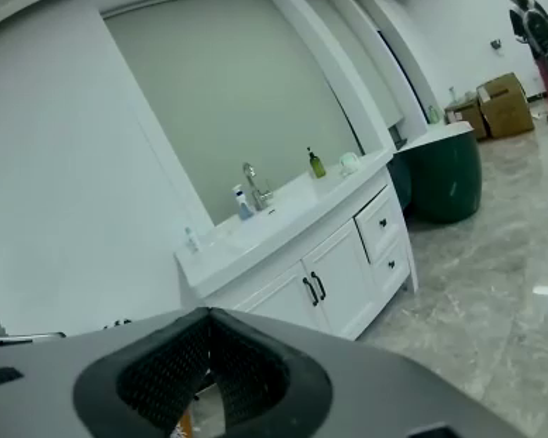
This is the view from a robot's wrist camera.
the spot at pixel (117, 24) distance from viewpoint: 875 millimeters
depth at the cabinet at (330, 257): 808 millimeters
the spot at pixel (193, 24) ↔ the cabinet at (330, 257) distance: 1794 millimeters
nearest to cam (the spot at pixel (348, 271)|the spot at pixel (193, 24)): the spot at pixel (348, 271)
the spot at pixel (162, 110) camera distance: 1077 millimeters
